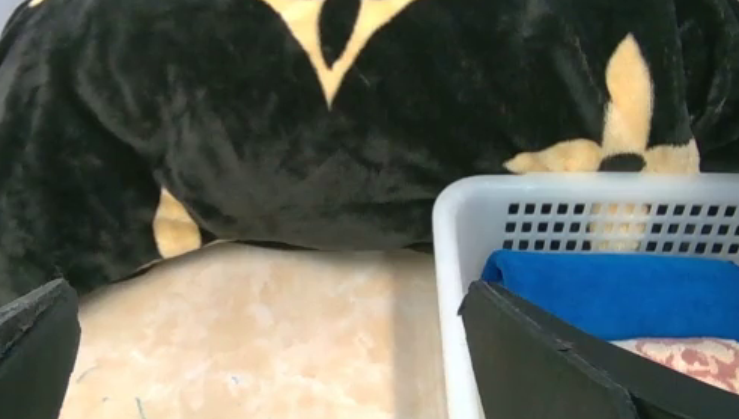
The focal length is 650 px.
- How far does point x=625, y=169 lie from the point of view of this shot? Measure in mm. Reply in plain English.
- The range from the camera to point x=625, y=169 is 427 millimeters.
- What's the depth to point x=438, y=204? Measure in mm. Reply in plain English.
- Seen from the camera, point x=438, y=204 lies at a depth of 412 millimeters.
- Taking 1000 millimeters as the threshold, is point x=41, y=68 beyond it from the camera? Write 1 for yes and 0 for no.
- 0
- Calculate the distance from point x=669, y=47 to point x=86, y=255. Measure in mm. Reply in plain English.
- The straight-line distance between point x=669, y=47 and point x=86, y=255 is 409 millimeters.
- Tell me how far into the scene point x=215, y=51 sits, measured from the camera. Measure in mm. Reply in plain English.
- Relative to the camera, point x=215, y=51 sits at a depth of 415 millimeters.
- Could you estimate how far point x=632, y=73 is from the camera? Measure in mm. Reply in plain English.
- The estimated depth of point x=632, y=73 from the camera is 412 millimeters.
